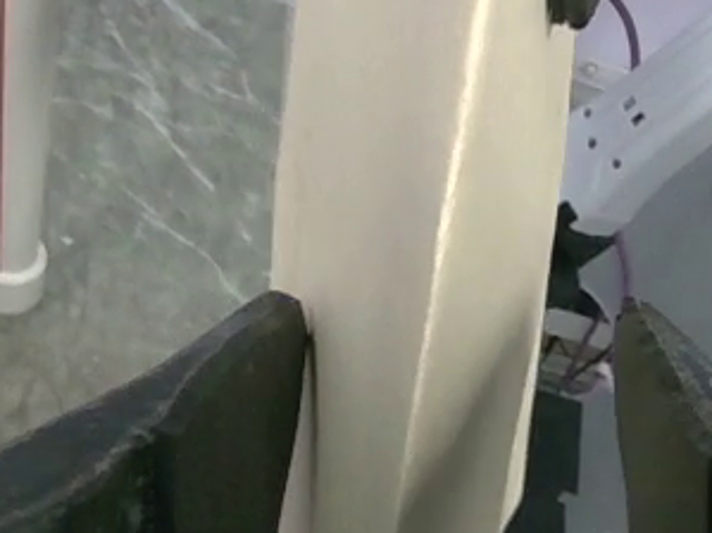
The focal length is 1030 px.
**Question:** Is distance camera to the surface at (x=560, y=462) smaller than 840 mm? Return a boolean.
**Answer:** true

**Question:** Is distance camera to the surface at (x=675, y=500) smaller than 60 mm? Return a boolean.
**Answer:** false

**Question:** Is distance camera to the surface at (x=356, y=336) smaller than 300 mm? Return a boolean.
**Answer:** true

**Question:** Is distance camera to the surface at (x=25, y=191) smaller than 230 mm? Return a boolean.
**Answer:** false

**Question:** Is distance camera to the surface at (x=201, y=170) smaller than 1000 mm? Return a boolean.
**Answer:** true

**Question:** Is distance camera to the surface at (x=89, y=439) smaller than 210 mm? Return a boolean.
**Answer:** true

